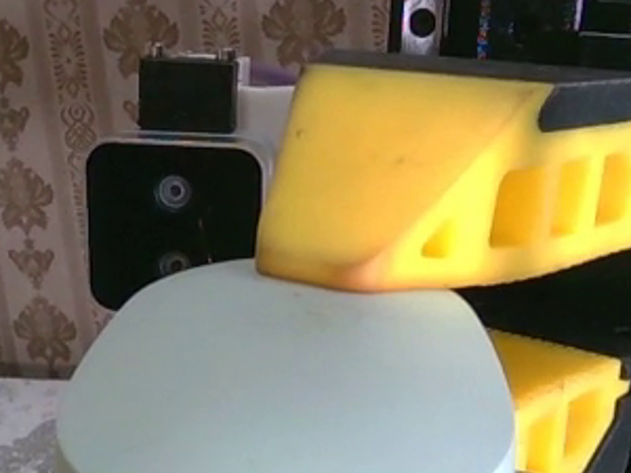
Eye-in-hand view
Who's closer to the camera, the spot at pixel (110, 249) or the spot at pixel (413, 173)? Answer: the spot at pixel (413, 173)
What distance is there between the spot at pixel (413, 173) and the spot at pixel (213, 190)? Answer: 9.3 cm
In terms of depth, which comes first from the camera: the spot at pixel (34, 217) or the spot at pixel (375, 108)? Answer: the spot at pixel (375, 108)
